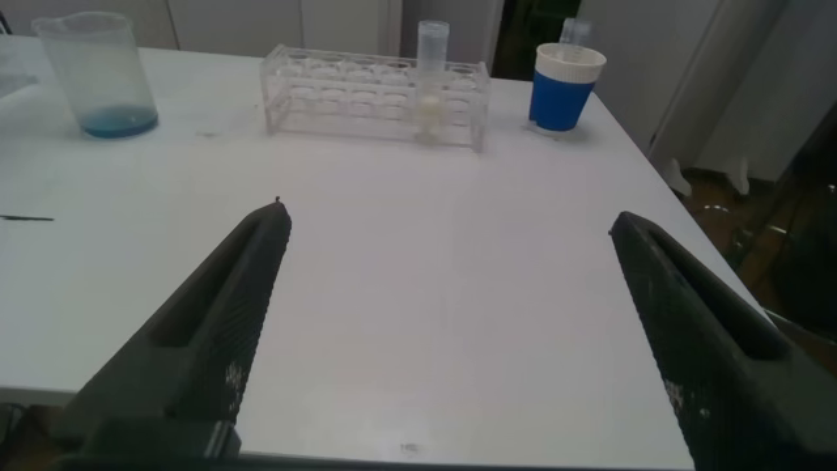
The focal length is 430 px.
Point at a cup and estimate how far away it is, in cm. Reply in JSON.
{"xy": [568, 64], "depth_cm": 45.4}
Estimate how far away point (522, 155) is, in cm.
47.6
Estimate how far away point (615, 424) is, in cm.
24.1
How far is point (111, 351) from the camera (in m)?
0.250
